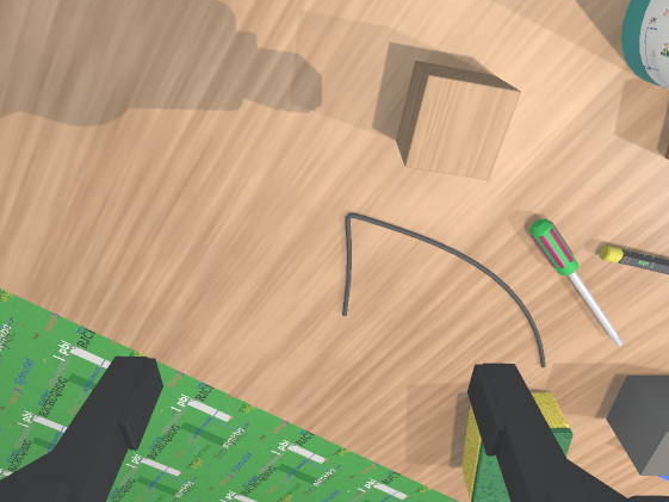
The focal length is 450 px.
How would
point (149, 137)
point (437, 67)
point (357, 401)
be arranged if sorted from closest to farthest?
point (437, 67) < point (149, 137) < point (357, 401)

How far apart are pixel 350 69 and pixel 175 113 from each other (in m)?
0.090

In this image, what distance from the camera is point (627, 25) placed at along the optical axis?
0.203m

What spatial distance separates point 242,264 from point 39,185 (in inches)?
4.68

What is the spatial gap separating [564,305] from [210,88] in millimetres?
249

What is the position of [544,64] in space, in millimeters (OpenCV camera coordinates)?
(100, -88, 216)

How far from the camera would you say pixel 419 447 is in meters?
0.365

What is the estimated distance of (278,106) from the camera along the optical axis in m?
0.227

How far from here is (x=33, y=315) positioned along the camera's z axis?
47.14 inches

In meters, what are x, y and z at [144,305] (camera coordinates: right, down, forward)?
(-0.124, 0.036, 0.293)

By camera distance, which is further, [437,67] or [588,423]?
[588,423]

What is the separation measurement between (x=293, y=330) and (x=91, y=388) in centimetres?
130.6

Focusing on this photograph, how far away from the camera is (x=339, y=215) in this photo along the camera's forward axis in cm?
25.8

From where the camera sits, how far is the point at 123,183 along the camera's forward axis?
0.249m

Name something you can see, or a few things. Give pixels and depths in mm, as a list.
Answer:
- cube [454, 121]: 191 mm
- screwdriver [567, 266]: 259 mm
- pencil [657, 265]: 263 mm

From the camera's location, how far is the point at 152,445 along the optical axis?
147.8 cm

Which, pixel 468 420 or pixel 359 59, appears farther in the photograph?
pixel 468 420

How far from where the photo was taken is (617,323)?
0.296 metres
